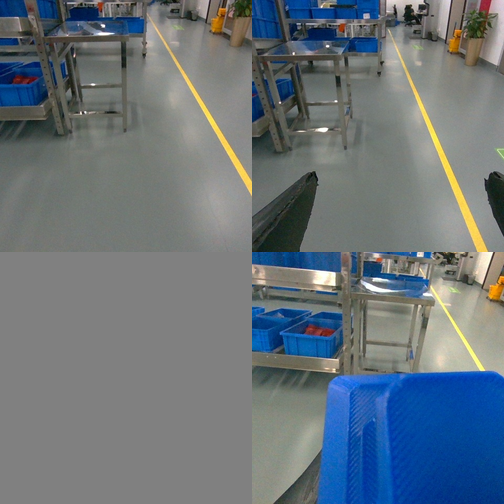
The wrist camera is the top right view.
nearer the camera? the spot at pixel (336, 158) or the spot at pixel (276, 243) -> the spot at pixel (276, 243)
what is distance of the spot at pixel (267, 35) to the camera
Report lengths in metres. No need to be exact. -> 1.7 metres
Please tell me the depth of the spot at pixel (430, 150) as seen from the camera. Report lengths in metres. No need to be exact. -> 1.8 metres
Distance of the spot at pixel (267, 35) relative to the spot at pixel (276, 243) in metres? No need to be exact. -> 2.0 metres
Quick check: how far is the spot at pixel (430, 150) from the spot at pixel (289, 150) in metres? No need to be exact. -> 1.2 metres
